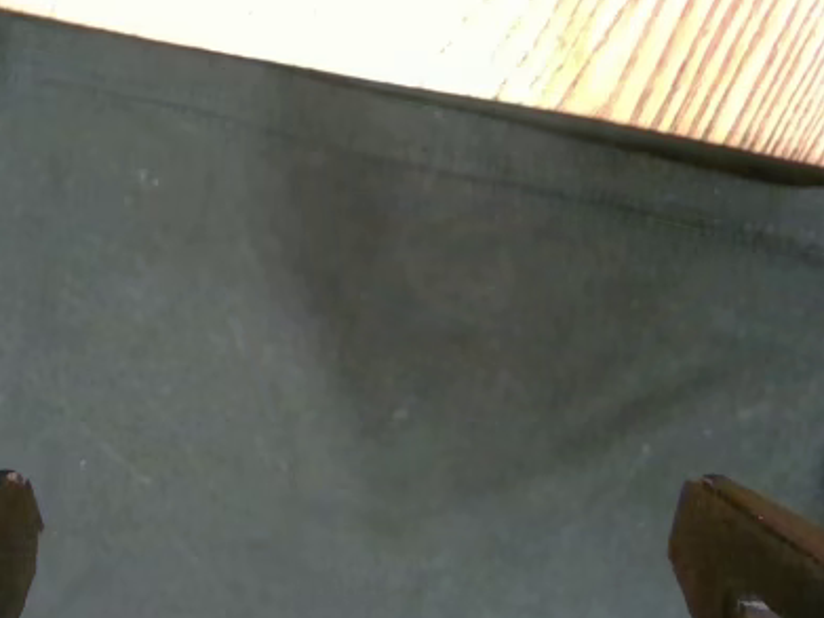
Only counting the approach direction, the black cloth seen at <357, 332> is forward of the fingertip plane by 10.7 cm.
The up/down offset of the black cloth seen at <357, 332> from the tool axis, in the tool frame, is 3.4 cm down.
